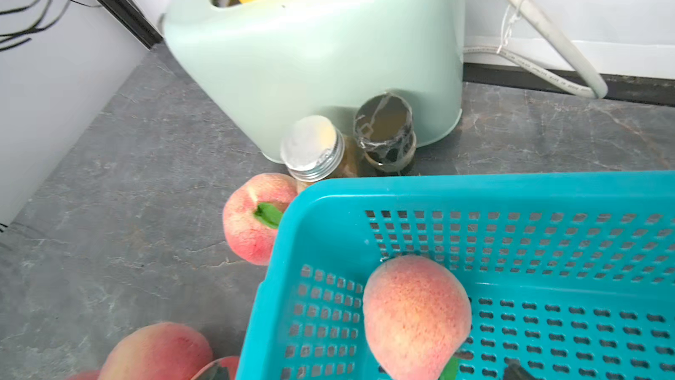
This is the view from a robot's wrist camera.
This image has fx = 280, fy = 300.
- Sweeping sideways from the photo's centre, which direction gets you to the basket @ column 616, row 273 before you hit the edge, right or left?
= right
- Starting at the middle of the photo, does the path to the basket @ column 616, row 273 head away from or towards the right border?
= towards
